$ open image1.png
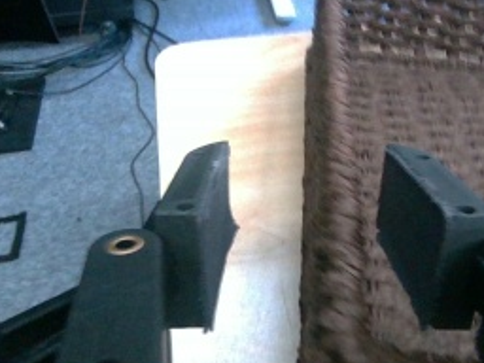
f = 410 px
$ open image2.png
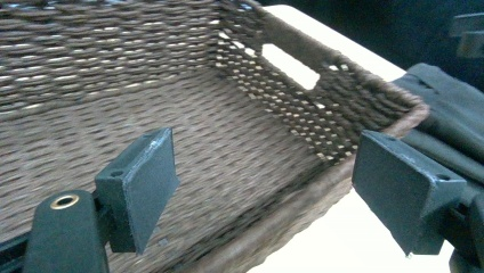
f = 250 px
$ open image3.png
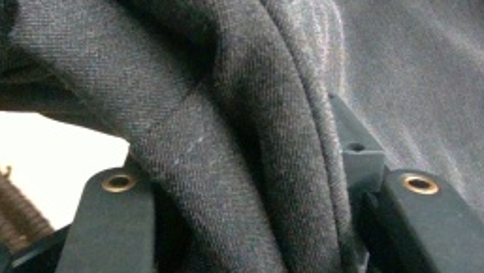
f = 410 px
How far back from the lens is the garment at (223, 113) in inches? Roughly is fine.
Estimated at 3 inches.
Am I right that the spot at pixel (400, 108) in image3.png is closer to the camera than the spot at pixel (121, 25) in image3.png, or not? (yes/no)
No
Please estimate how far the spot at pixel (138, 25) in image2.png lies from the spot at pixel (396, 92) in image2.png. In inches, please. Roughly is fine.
Approximately 10 inches.
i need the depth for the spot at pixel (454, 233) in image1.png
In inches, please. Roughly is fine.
Around 3 inches.
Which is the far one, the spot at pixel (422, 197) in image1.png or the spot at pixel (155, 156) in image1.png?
The spot at pixel (155, 156) in image1.png sits farther back.
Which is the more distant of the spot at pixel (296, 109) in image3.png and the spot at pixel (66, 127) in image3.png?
It's the spot at pixel (66, 127) in image3.png.
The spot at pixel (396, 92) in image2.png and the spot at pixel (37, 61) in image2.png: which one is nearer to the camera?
The spot at pixel (396, 92) in image2.png is closer to the camera.
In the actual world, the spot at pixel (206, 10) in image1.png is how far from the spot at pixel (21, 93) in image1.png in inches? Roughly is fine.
They're about 28 inches apart.
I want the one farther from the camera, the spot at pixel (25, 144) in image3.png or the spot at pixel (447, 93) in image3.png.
That's the spot at pixel (25, 144) in image3.png.
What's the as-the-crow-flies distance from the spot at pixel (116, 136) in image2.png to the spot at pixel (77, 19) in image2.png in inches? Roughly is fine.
5 inches or so.
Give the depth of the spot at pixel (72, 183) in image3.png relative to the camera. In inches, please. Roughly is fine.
Its depth is about 13 inches.
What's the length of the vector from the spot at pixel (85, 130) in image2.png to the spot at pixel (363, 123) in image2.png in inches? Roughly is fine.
approx 11 inches
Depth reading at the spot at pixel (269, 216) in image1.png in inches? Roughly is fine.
Depth: 9 inches.
